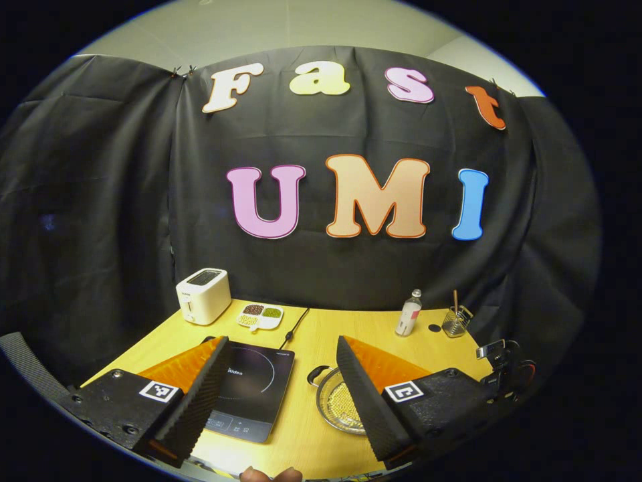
What depth does the camera see the point at <437, 267> at? A rough figure will do.

about 72 cm

Depth to the point at <345, 268>, please. A rough figure will do.

about 73 cm

Estimate depth: the point at <118, 156>. A rough figure will do.

about 44 cm

Is the point at <244, 375> further away from the camera than the point at <247, 221>?

no

